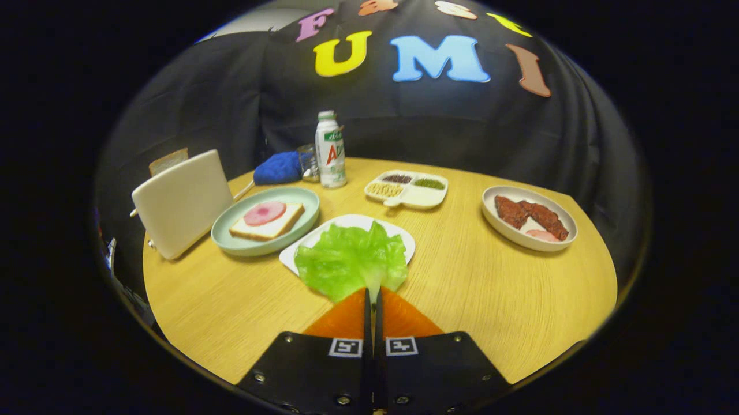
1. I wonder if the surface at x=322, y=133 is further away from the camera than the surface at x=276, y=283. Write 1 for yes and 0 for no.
1
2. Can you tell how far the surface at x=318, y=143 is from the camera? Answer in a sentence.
The camera is separated from the surface at x=318, y=143 by 15.8 in.
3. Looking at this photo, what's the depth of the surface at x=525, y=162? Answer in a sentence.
The distance from the camera to the surface at x=525, y=162 is 18.8 in.
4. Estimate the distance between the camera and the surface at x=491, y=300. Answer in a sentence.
The surface at x=491, y=300 has a depth from the camera of 6.2 in.
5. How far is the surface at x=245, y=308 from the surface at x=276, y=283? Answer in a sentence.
A straight line from the surface at x=245, y=308 to the surface at x=276, y=283 would be 2.3 in long.
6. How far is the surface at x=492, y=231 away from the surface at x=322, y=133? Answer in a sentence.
Taking depth into account, the surface at x=492, y=231 and the surface at x=322, y=133 are 16.2 in apart.
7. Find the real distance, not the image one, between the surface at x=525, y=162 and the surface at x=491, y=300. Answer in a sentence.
The distance from the surface at x=525, y=162 to the surface at x=491, y=300 is 23.7 in.
